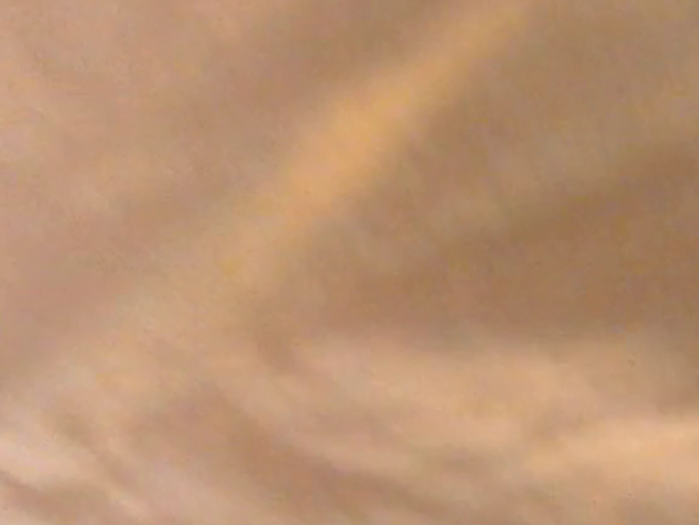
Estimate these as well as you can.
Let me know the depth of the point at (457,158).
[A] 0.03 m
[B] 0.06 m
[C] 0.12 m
C
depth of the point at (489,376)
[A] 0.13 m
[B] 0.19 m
A
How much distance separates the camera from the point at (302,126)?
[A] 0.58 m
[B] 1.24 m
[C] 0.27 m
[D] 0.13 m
D
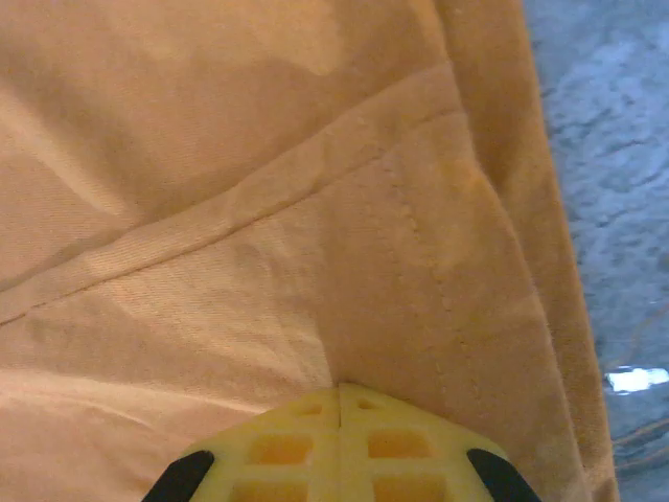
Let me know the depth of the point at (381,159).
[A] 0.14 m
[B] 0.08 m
B
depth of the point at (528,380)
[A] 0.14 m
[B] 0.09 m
B
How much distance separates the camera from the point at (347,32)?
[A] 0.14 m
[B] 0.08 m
B
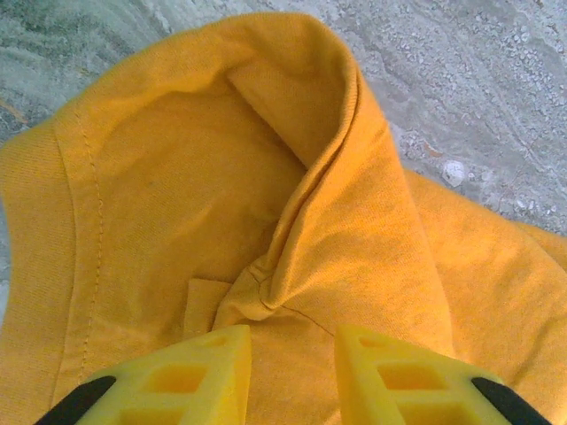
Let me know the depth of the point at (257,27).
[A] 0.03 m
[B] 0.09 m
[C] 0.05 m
B
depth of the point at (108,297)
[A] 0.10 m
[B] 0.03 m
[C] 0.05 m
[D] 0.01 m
A
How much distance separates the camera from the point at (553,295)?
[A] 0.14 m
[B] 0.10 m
A
